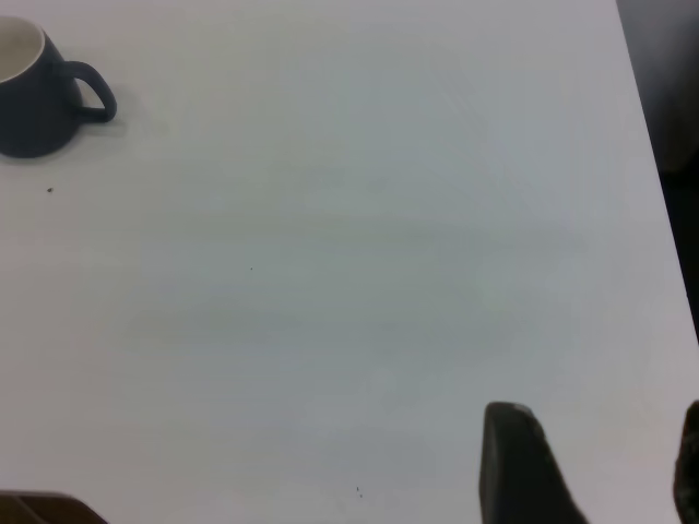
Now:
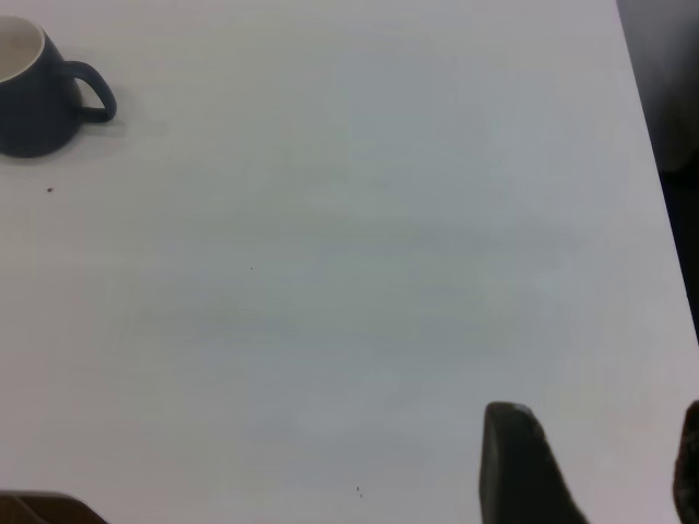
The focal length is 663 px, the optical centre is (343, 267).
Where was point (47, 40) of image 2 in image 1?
[47, 41]
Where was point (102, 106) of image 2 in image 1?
[102, 106]
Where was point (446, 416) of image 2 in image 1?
[446, 417]
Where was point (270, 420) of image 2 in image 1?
[270, 421]
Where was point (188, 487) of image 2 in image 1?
[188, 488]
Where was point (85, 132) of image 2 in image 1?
[85, 132]
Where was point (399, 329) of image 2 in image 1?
[399, 329]
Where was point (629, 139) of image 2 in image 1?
[629, 139]
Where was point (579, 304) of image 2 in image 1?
[579, 304]
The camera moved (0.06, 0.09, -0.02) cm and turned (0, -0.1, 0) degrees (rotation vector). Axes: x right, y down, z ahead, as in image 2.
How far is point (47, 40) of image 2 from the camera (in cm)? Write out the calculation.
In image 1: (47, 41)
Lens distortion: small
Without the rotation = (47, 41) rotated by (0, 0.1, 0) degrees = (48, 41)
Shift in x = 48 - 47 = 1 px, too small to triangulate
Estimated depth ≈ 52.3 cm
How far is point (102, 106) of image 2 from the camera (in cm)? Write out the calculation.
In image 1: (102, 106)
Lens distortion: small
Without the rotation = (102, 106) rotated by (0, 0.1, 0) degrees = (103, 106)
Shift in x = 103 - 102 = 1 px, too small to triangulate
Estimated depth ≈ 61.1 cm
